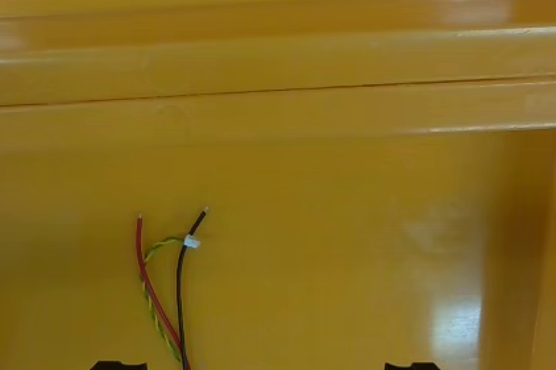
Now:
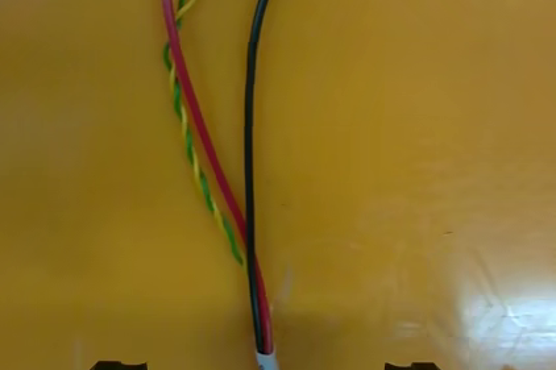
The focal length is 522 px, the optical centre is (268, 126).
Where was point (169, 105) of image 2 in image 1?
[142, 296]
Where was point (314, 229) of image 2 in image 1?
[213, 345]
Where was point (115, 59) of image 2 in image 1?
[117, 278]
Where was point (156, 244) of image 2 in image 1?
[138, 354]
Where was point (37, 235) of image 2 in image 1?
[81, 352]
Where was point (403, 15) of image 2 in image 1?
[244, 257]
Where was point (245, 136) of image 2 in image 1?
[177, 307]
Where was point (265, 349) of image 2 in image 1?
out of view
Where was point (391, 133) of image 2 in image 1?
[244, 303]
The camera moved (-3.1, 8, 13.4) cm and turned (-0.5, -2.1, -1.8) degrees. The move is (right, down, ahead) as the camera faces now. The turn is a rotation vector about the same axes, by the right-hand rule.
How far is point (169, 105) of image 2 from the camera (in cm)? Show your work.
Same point in image 1: (142, 296)
Lens distortion: small
With the camera's turn undone = (142, 296) rotated by (0.5, 2.1, 1.8) degrees = (157, 286)
Disparity in y = 286 - 105 = 181 px
Pixels from centre = 286 - 126 = 160 px
Depth = (focal length * move down - pixels from centre * move ahead) / disparity = (522 * 8 - 160 * 13.4) / 181 = (4176 - 2144) / 181 = 2032 / 181 = 11.2 cm
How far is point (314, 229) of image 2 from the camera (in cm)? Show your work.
Same point in image 1: (213, 345)
Lens distortion: small
With the camera's turn undone = (213, 345) rotated by (0.5, 2.1, 1.8) degrees = (226, 337)
Disparity in y = 337 - 229 = 108 px
Pixels from centre = 337 - 126 = 211 px
Depth = (focal length * move down - pixels from centre * move ahead) / disparity = (522 * 8 - 211 * 13.4) / 108 = (4176 - 2827.4) / 108 = 1348.6 / 108 = 12.5 cm
